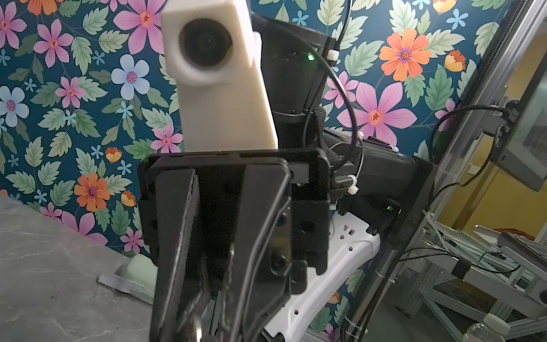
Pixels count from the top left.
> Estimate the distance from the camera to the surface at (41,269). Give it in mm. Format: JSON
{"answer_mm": 522}
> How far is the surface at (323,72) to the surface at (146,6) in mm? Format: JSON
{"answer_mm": 567}
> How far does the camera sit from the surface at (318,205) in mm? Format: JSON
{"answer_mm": 176}
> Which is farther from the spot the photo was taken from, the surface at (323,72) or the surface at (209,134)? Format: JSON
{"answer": "surface at (323,72)"}
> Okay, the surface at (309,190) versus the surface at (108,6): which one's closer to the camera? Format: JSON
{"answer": "surface at (309,190)"}
